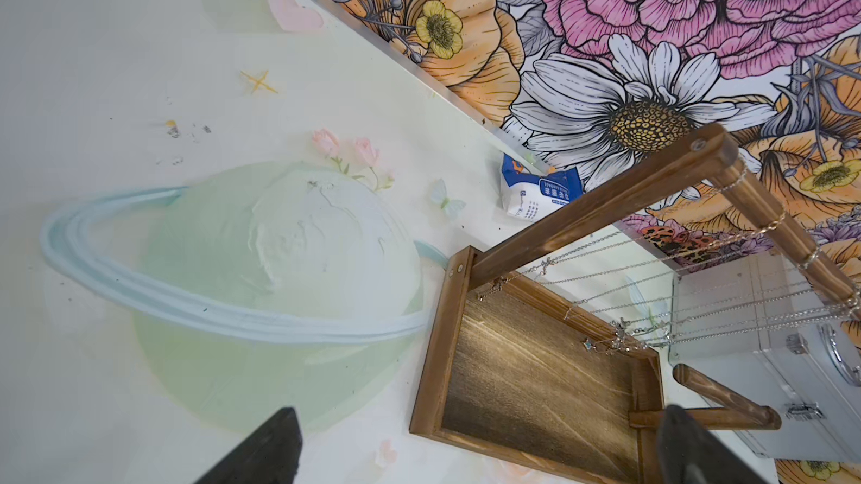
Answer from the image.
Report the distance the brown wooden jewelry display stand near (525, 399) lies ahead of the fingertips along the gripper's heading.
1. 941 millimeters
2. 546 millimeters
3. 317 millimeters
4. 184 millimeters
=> 4
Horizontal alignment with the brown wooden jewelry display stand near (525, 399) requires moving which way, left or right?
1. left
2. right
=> 2
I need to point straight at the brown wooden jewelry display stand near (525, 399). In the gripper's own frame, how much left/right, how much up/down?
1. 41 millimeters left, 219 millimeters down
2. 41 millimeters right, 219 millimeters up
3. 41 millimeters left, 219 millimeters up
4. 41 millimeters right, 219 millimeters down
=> 4
